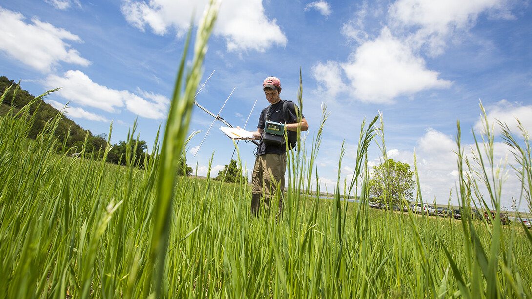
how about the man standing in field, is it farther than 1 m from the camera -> yes
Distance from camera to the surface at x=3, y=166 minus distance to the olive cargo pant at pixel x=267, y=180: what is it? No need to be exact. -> -1.5 m
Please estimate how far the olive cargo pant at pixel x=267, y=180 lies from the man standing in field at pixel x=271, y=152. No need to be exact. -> 0.3 m
